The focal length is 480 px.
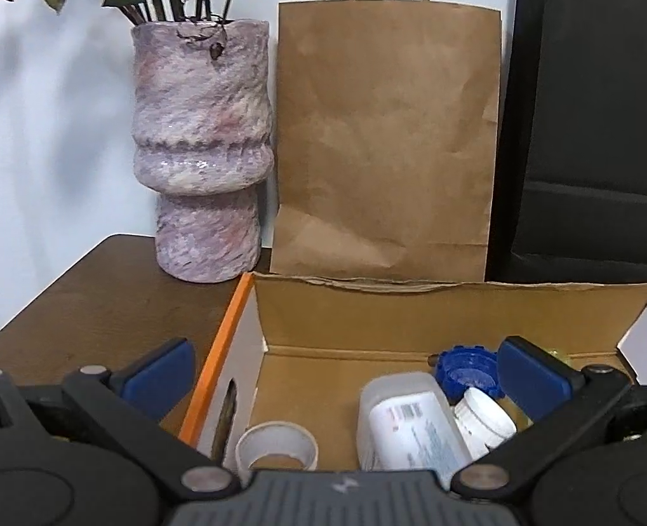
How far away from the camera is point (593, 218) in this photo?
1.168 ft

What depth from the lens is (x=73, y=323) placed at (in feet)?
1.224

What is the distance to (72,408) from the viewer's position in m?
0.083

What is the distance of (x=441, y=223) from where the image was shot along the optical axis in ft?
1.360

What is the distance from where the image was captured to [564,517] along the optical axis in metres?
0.049

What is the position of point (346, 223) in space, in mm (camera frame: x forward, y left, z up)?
(441, -21, 36)

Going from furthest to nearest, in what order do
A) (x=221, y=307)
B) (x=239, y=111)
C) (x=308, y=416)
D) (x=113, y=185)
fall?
(x=113, y=185)
(x=221, y=307)
(x=239, y=111)
(x=308, y=416)

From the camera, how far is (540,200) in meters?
0.358

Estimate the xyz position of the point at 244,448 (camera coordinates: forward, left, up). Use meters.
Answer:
(0.246, 0.044, -0.103)

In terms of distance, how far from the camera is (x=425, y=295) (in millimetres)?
326

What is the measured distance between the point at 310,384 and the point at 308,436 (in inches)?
3.06

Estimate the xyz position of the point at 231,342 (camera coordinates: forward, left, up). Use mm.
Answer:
(263, 52, -45)

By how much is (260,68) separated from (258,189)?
0.137 metres

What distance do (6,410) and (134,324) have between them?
32.5cm

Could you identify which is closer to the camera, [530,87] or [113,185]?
[530,87]

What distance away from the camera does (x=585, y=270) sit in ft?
1.230

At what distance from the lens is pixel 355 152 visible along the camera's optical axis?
0.413 m

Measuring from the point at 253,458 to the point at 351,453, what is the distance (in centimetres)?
6.1

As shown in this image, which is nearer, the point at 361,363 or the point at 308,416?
the point at 308,416

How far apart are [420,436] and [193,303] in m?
0.269

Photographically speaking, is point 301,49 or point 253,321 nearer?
point 253,321

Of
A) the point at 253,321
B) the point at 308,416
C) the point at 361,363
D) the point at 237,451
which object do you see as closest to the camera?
the point at 237,451

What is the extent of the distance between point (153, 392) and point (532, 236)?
34.2 centimetres
